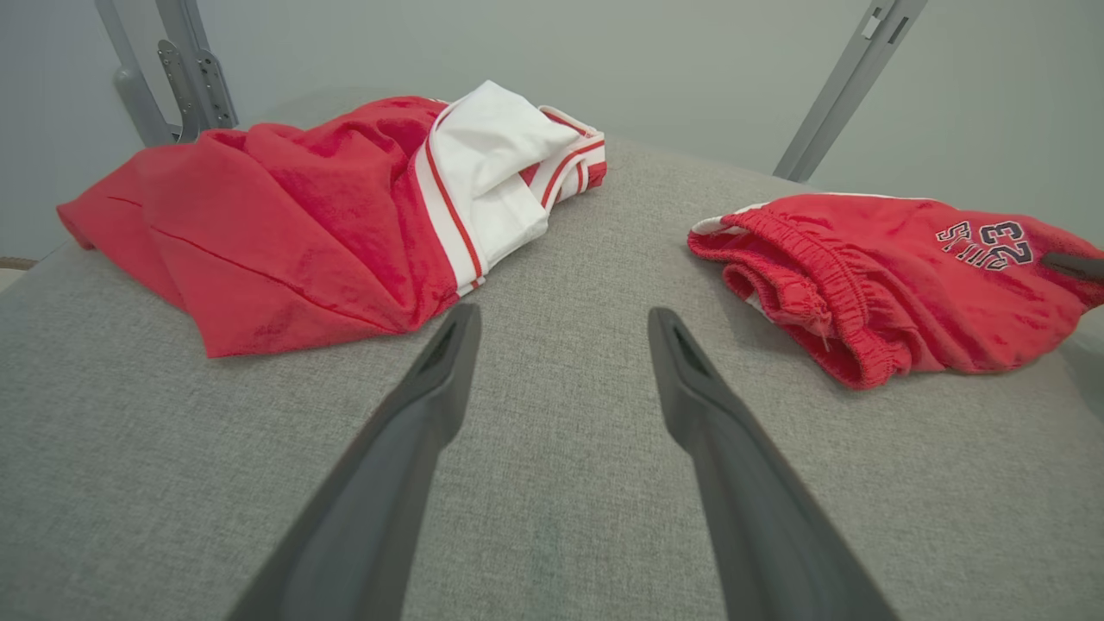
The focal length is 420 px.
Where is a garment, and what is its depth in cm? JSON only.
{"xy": [312, 235], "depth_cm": 16.8}
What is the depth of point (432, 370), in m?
0.085
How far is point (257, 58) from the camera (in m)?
0.538
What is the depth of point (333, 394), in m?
0.163
